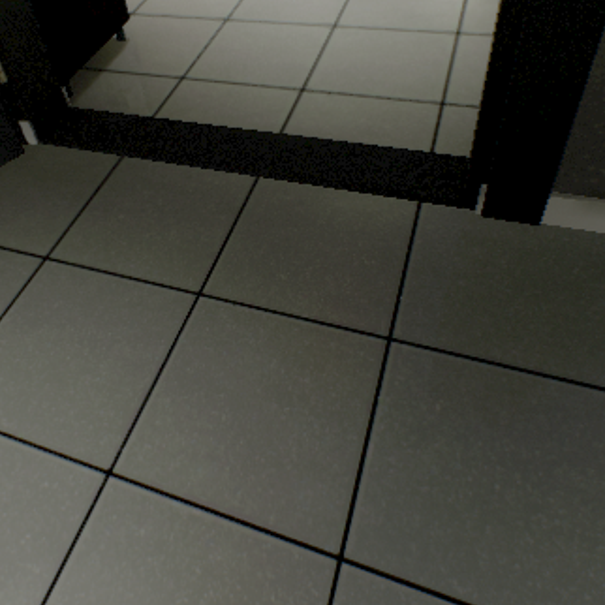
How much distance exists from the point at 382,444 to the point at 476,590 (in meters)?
0.29

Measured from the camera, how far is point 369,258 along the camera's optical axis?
167 cm

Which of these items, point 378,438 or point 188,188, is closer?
point 378,438

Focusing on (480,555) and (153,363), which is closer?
(480,555)

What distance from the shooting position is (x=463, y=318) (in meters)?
1.55

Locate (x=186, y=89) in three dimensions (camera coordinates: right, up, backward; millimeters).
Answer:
(-456, 843, -2223)

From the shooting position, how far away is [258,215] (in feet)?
5.85

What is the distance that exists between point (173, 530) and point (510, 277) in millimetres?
1004

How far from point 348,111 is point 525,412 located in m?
1.16

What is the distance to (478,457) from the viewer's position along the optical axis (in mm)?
1344

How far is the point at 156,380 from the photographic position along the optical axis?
146cm

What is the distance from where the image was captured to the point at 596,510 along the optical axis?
1.29 meters

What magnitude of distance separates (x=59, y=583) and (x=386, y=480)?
2.18ft

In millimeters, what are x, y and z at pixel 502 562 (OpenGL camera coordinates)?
(344, -448, -1230)

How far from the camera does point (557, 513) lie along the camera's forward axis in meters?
1.28

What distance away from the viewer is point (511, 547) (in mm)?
1245

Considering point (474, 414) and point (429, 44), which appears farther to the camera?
point (429, 44)

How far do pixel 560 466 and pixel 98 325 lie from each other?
1.09m

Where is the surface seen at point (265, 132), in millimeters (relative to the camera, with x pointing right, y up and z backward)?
(-129, 587, -1986)

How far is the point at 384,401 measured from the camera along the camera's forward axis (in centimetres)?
142

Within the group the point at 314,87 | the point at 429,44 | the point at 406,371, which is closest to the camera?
the point at 406,371

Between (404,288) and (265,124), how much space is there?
2.73 feet

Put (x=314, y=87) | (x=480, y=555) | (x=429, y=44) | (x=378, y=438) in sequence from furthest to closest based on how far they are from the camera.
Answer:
(x=429, y=44), (x=314, y=87), (x=378, y=438), (x=480, y=555)
